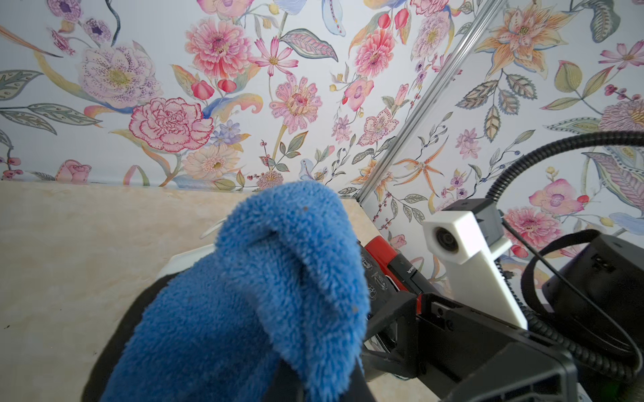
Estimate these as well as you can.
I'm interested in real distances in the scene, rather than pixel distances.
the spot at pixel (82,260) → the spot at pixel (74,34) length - 34.2 cm.
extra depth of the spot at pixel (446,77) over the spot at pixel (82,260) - 40.7 cm.
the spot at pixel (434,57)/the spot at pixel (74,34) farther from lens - The spot at pixel (434,57).
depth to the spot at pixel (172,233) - 48.6 cm.
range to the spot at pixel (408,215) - 89.0 cm.
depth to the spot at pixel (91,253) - 39.1 cm.
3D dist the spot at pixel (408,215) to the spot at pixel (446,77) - 47.9 cm.
